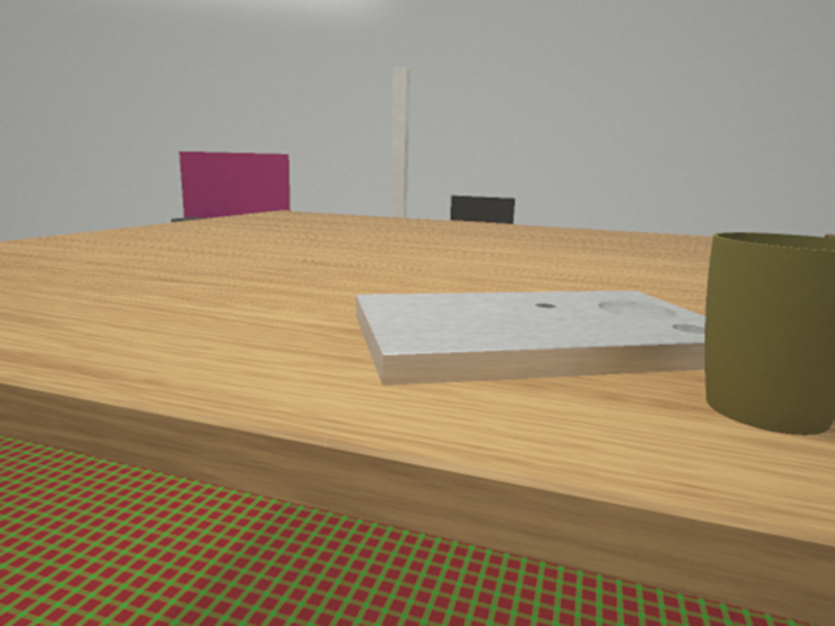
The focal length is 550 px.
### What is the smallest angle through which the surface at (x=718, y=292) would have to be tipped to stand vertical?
4°.

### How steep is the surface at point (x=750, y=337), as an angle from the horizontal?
84°.

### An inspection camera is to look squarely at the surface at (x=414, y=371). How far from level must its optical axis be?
0°.

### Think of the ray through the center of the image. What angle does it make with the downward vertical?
75°.

